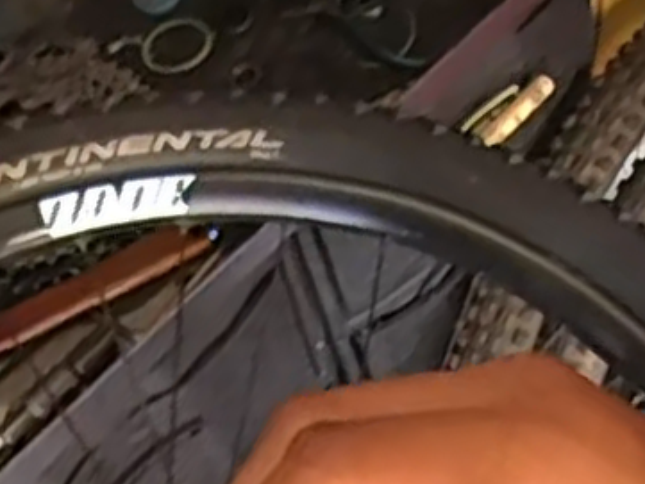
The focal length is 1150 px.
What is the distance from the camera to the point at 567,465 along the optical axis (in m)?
0.21

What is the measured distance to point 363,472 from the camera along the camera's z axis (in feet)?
0.69

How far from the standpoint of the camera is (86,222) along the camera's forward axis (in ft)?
2.16

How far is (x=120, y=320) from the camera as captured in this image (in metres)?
0.71

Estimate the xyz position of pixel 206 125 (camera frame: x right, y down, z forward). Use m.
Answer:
(-0.066, -0.067, 0.666)

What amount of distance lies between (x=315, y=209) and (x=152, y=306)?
0.12 meters

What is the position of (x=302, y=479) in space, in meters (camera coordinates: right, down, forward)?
(-0.003, 0.042, 0.212)

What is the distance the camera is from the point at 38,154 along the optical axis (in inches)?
25.56

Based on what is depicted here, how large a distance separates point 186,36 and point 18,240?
0.757 ft

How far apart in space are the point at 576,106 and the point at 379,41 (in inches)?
9.66

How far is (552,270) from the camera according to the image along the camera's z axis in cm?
65.8

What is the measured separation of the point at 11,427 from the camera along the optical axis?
66.6 cm

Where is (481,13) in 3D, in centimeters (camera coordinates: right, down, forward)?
(11.1, -15.9, 78.8)

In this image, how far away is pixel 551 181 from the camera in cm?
66.3

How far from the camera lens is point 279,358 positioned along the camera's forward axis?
85.8cm

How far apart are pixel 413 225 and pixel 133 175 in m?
0.16
